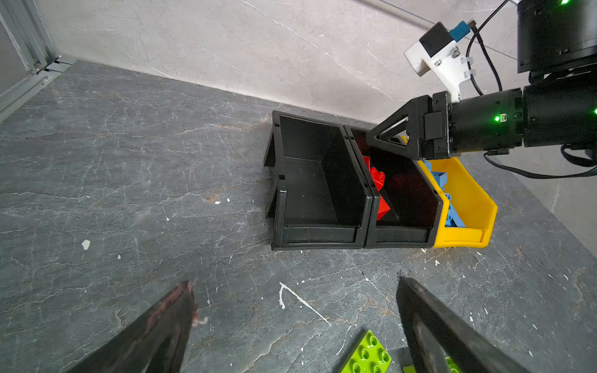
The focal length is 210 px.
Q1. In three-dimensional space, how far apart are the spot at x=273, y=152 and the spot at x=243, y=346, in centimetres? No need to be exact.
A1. 22 cm

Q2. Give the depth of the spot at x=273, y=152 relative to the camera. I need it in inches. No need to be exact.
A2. 13 in

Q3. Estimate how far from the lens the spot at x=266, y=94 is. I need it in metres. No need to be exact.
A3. 0.50 m

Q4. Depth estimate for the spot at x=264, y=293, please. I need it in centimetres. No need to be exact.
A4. 23 cm

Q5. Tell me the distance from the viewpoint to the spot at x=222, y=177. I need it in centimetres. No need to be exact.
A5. 31 cm

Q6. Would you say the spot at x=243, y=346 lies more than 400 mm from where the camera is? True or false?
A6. False

